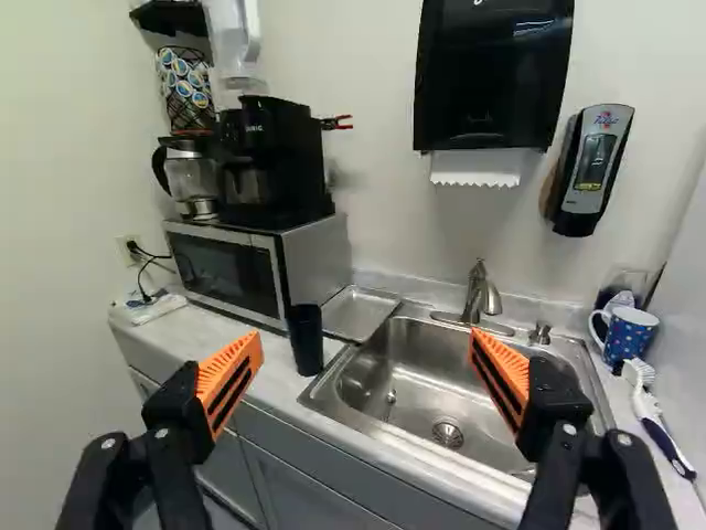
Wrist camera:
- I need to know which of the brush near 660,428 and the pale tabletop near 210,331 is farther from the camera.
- The pale tabletop
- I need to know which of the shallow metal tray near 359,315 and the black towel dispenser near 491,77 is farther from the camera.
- The shallow metal tray
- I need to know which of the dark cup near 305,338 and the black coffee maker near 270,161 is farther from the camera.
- The black coffee maker
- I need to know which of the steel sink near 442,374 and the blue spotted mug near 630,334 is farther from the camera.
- The steel sink
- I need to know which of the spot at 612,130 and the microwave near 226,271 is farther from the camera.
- The microwave near 226,271
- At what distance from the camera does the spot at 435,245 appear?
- About 872 millimetres
